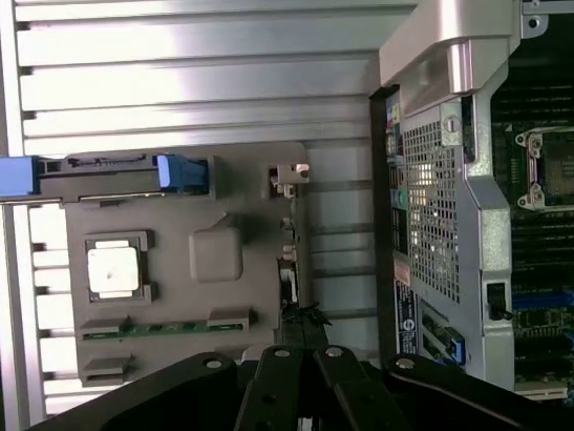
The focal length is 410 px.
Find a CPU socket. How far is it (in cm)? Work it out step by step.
Pixel: (572, 160)
Opposite edges: (566, 126), (569, 210)
Size in the image = √((569 - 566)² + (210 - 126)²) = 84 px
Actual size ≈ 7.5 cm
Distance = focal length · actual size / size in the image = 410 · 7.5 / 84 = 36.6 cm
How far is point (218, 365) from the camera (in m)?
0.100
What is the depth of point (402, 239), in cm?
34.2
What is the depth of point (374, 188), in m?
0.368
